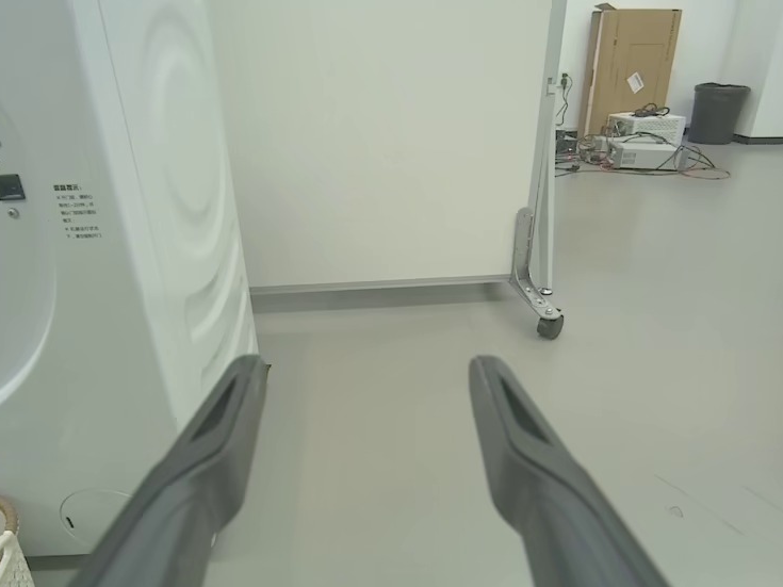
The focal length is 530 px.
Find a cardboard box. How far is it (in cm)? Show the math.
Position in the image: (633, 34)
Edges: (586, 66), (669, 77)
Apparent span = sqrt((669 - 586)^2 + (77 - 66)^2) = 84 px
Real span: about 45.9 cm
Depth = focal length * real span / apparent span = 530 * 45.9 / 84 = 289.6 cm
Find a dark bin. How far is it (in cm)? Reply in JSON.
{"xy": [718, 98], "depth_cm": 260.9}
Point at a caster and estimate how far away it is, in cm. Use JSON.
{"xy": [548, 325], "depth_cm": 104.3}
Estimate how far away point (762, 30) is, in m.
2.455
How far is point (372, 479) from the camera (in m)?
0.740
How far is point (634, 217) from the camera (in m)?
1.696
